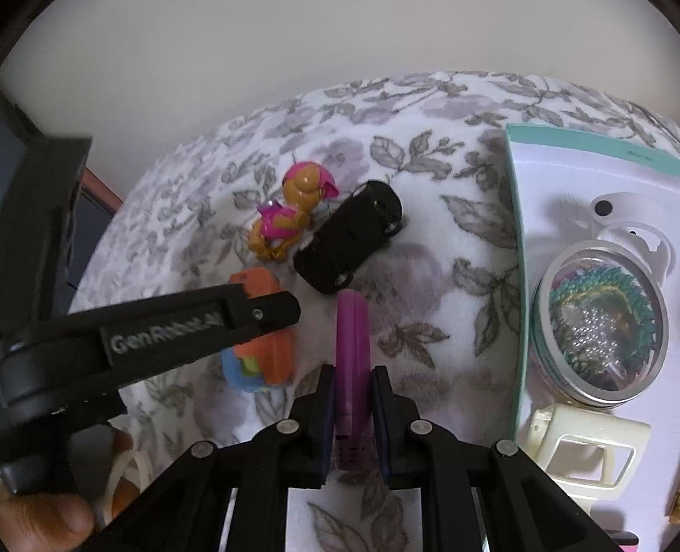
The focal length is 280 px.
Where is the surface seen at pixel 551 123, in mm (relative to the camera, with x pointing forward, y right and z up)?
(164, 177, 137)

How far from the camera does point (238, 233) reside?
9.46 inches

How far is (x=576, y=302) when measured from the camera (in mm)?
83

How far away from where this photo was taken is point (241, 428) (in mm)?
148

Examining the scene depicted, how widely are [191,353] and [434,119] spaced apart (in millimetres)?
250

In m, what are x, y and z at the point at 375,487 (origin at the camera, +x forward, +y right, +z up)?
(0.105, 0.016, -0.099)

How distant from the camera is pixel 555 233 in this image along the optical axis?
0.124 m

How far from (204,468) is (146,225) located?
1.512 feet

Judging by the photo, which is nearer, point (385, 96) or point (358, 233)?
point (358, 233)

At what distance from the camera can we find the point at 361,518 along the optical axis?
3.87 inches

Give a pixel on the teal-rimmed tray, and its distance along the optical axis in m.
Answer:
[543, 198], 0.136 m

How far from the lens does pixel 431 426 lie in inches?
2.90

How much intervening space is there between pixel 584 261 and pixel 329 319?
5.37 inches

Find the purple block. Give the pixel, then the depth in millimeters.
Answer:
(352, 343), 118 millimeters

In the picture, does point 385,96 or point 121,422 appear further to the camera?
point 385,96

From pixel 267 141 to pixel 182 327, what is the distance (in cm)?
31.6

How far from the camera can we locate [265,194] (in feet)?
0.835

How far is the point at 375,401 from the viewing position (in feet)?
0.306

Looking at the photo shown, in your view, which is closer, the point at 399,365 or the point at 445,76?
the point at 399,365
